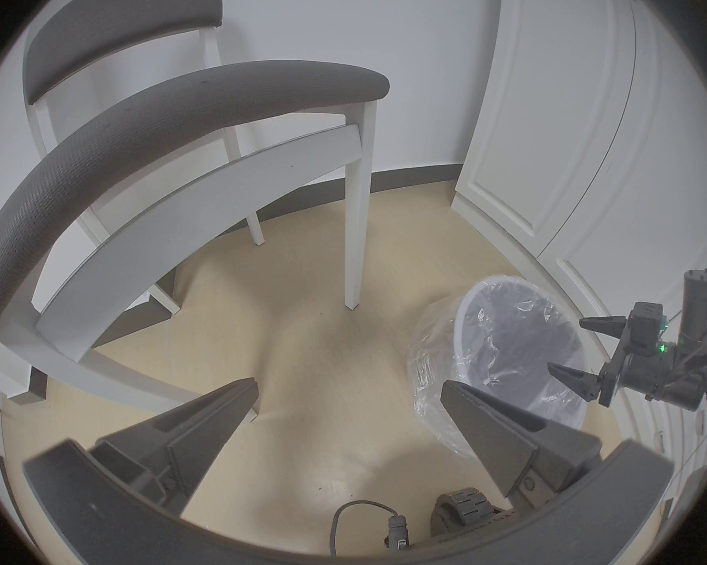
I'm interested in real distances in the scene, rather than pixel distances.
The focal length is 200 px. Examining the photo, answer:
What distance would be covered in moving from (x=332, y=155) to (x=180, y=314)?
1.889 feet

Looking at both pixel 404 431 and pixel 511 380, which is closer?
pixel 511 380

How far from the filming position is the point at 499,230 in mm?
617

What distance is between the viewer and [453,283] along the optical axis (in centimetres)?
55.3

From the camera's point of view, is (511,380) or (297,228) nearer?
(511,380)

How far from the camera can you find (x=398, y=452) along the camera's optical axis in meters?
0.307

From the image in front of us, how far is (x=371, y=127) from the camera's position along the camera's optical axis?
190mm

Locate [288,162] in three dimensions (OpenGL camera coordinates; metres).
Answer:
(-0.051, 0.095, -0.142)

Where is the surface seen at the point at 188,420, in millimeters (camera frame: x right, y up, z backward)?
(-53, -45, -45)

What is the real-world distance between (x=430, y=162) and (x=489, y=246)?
1.542 feet

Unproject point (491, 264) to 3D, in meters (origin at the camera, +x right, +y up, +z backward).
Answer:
(0.469, 0.063, -0.610)

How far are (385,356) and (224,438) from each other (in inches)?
15.57

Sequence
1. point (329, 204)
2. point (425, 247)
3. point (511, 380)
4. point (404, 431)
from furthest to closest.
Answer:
point (329, 204) → point (425, 247) → point (404, 431) → point (511, 380)

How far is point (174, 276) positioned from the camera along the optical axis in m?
0.522

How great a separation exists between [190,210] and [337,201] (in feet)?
2.400

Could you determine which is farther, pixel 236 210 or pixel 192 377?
pixel 192 377

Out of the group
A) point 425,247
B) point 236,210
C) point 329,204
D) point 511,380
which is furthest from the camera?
point 329,204

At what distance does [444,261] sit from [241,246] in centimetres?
65.4

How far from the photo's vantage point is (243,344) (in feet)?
1.376

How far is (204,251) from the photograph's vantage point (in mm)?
592

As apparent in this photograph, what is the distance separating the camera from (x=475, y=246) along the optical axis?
656 millimetres

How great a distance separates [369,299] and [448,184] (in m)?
0.829

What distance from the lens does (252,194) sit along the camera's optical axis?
129mm
